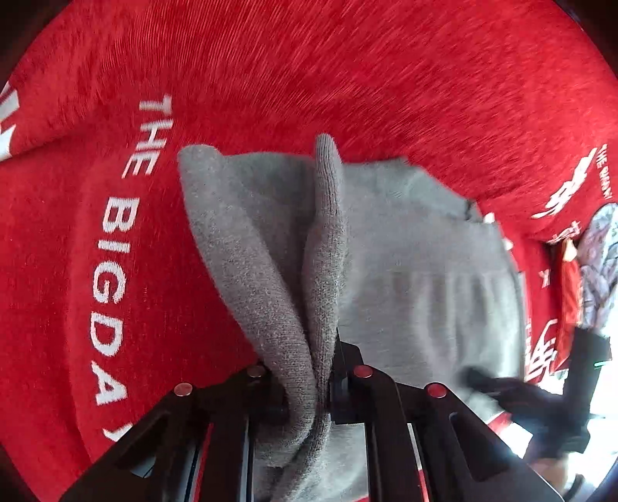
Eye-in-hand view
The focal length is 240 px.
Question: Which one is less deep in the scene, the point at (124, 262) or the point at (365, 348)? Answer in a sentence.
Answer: The point at (124, 262) is the nearer one.

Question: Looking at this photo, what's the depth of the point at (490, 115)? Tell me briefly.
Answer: Approximately 14 centimeters.

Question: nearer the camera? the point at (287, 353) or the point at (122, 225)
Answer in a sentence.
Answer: That's the point at (287, 353).

